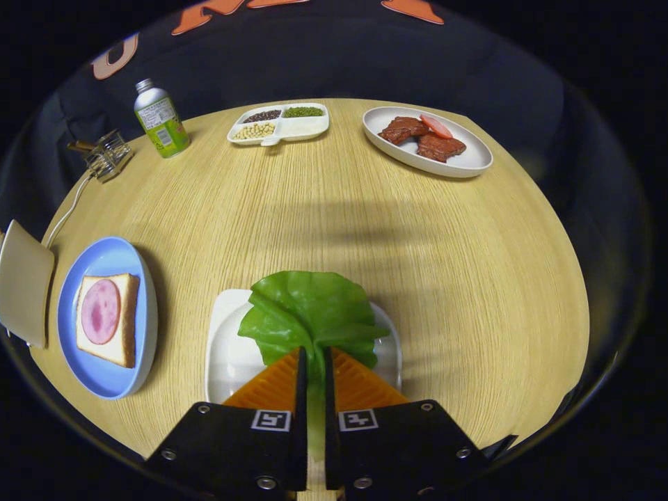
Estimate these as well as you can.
For this image, is the green bottle at (161,120) less than 18 inches away from the camera? Reply YES or NO.
YES

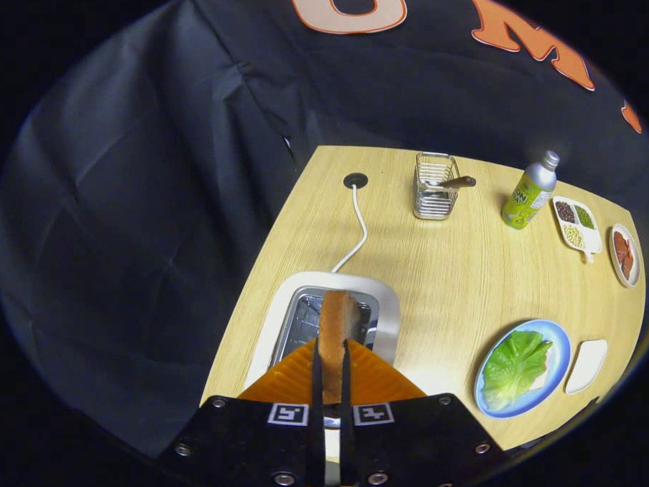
For this image, is the white toaster at (391,316) less than 10 inches away from the camera? Reply YES or NO.
YES

